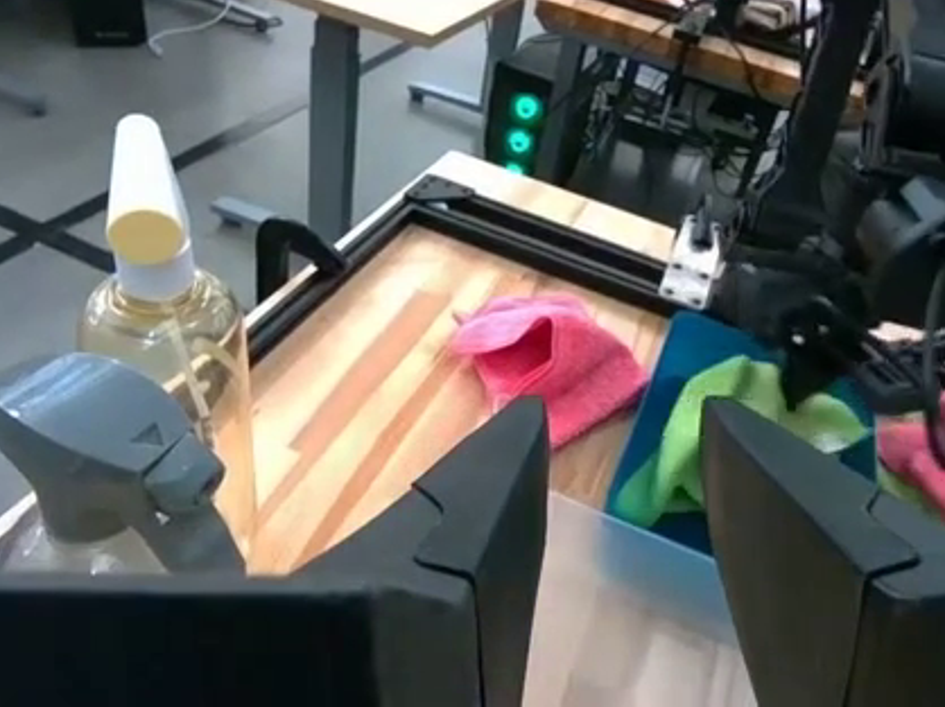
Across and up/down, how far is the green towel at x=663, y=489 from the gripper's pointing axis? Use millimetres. right 58 mm; down 245 mm
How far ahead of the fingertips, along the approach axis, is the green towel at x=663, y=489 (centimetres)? ~34.9 cm
